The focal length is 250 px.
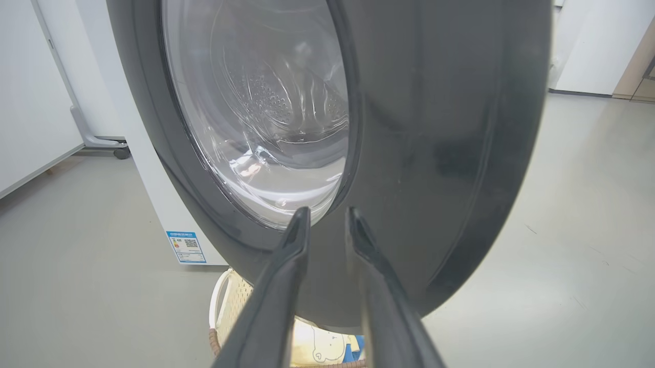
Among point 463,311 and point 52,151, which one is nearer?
point 463,311

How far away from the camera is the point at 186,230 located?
531 mm

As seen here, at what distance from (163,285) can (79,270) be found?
237 mm

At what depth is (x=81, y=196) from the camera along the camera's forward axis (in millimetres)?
858

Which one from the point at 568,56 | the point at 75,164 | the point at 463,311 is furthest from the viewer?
the point at 568,56

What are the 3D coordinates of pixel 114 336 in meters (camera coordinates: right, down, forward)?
(-0.419, 0.315, 0.479)

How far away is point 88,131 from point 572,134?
2.678 metres

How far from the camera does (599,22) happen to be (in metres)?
2.300

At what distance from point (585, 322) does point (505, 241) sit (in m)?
0.256

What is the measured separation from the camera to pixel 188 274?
1.982 ft

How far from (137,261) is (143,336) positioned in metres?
0.219

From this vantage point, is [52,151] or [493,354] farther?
[52,151]

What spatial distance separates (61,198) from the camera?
84.6 cm

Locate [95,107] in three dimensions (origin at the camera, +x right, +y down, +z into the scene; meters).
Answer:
(-0.964, -0.296, 1.024)

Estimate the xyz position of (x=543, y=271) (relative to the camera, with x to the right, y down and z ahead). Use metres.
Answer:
(0.577, 0.250, 0.651)

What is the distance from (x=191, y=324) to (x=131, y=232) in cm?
38.4

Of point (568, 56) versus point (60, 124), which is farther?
point (568, 56)

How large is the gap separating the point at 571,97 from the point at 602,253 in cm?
275.1

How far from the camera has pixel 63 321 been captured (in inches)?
19.43

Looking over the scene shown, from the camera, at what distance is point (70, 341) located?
0.463m

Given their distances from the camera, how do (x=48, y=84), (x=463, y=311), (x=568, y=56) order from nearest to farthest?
(x=463, y=311) < (x=48, y=84) < (x=568, y=56)

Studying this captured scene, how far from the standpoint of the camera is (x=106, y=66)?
0.338m

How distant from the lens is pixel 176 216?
0.509 meters
